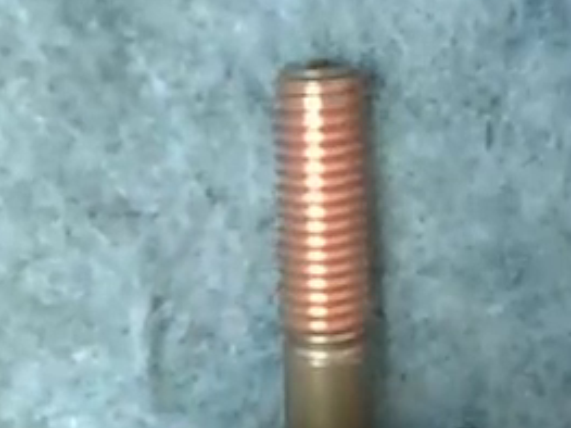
1. Guess how far the spot at column 137, row 87 is from the lens.
Options: 0.099 m | 0.064 m
0.099 m
2. Which has the larger depth value, the spot at column 522, row 335 or the spot at column 18, row 29?
Options: the spot at column 522, row 335 | the spot at column 18, row 29
the spot at column 522, row 335
3. distance the spot at column 337, row 18 and the spot at column 522, row 335
Options: 0.077 m | 0.044 m | 0.026 m
0.044 m
4. I'd like the distance from the camera to the spot at column 252, row 285.
Options: 0.173 m | 0.109 m | 0.274 m
0.109 m
5. Estimate the true distance between the spot at column 18, row 29 and the spot at column 252, row 285.
Options: 0.036 m | 0.021 m
0.036 m
6. what is distance of the spot at column 259, row 114 to the camera
Options: 0.102 m | 0.046 m
0.102 m
7. Quick check: how far is the spot at column 137, row 87 from the spot at column 263, row 389?
Options: 0.038 m | 0.056 m
0.038 m
8. How far away from the viewer does the spot at column 263, row 389 sit?
Options: 0.066 m | 0.114 m
0.114 m
